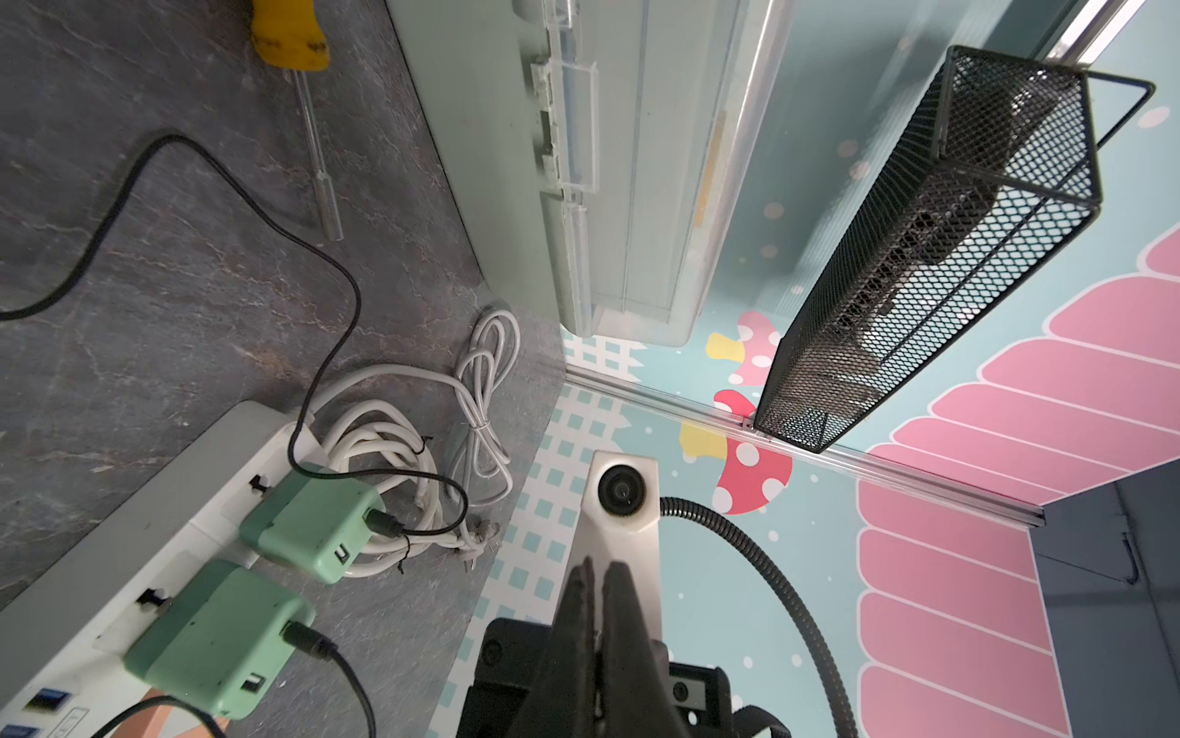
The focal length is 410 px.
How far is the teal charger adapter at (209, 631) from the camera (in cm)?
16.2
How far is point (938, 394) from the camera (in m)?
0.644
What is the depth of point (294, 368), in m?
0.233
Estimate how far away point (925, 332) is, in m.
0.319
